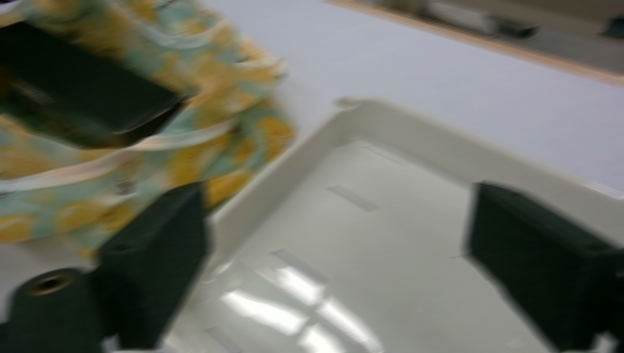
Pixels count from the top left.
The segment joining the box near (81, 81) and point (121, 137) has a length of 65 millimeters.
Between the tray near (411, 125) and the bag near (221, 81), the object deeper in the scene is the tray.
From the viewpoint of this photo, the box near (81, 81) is 212 millimeters away.
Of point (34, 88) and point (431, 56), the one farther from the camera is point (431, 56).
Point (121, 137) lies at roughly 185 millimeters from the camera.
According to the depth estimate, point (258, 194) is 189 millimeters from the camera.
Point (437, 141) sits 233 millimeters from the camera.
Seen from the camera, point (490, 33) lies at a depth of 1640 millimeters.
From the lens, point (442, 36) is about 406 millimeters away.
